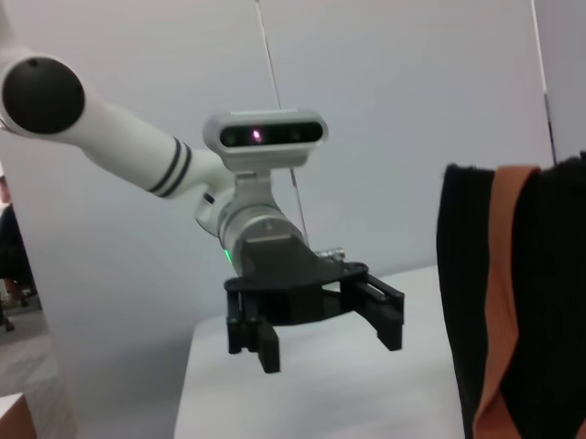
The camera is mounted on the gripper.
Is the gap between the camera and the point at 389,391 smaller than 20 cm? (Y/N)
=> N
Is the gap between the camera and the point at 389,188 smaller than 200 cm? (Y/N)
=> Y
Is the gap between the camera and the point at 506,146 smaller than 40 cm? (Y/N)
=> N
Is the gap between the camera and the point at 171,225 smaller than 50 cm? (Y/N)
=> N
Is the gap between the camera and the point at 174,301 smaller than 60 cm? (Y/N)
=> N
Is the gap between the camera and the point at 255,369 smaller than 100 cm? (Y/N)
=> Y
